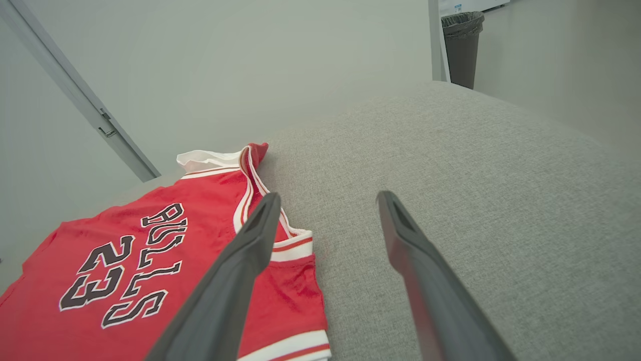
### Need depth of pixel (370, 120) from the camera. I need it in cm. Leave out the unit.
38.3

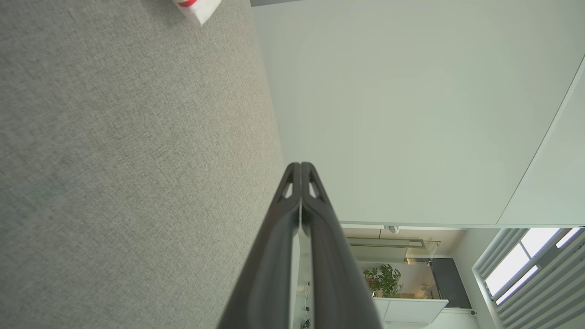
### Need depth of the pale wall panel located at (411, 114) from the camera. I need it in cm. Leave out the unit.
72.8

